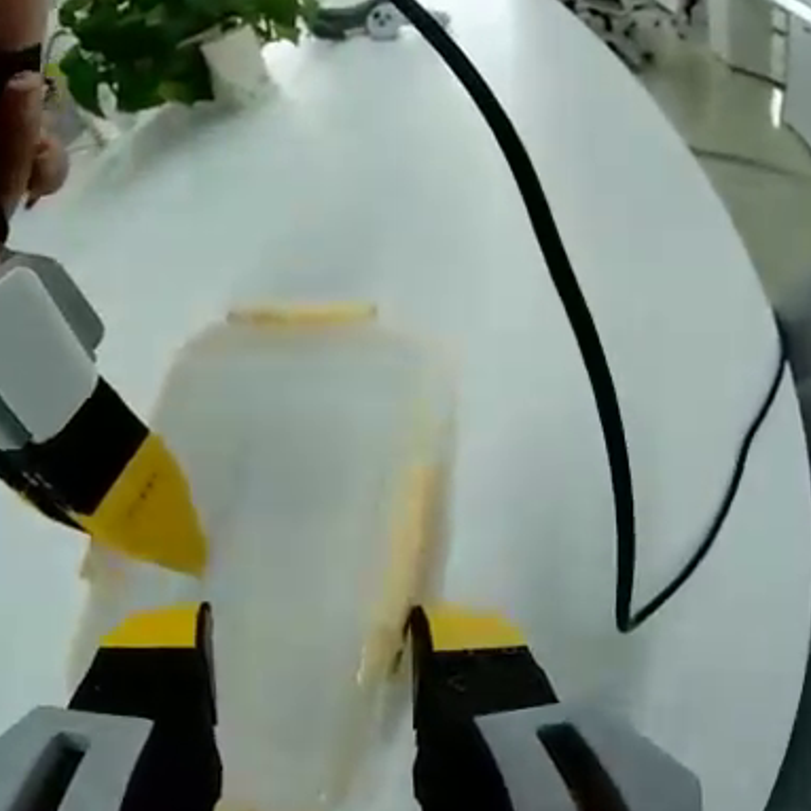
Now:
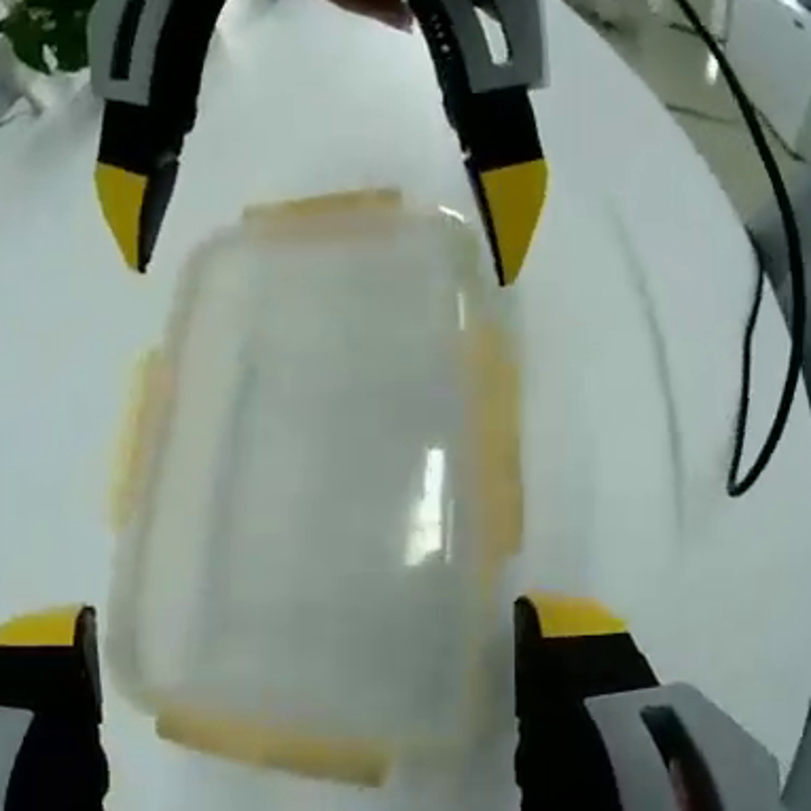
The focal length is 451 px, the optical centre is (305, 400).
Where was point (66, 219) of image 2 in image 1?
[112, 265]
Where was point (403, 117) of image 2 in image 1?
[422, 189]
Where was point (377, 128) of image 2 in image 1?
[396, 200]
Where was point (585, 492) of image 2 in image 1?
[523, 589]
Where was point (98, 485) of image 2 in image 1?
hidden
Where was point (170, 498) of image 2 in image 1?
hidden
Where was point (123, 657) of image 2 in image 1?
hidden
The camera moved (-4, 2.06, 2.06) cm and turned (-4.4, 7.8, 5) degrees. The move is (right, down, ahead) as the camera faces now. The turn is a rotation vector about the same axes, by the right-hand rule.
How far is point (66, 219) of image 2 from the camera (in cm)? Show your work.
Match in image 1: (112, 265)
Lens distortion: too large to triangulate
Depth ≈ 34.6 cm
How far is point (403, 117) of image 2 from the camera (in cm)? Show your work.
Match in image 1: (422, 189)
Lens distortion: too large to triangulate
Depth ≈ 27.4 cm
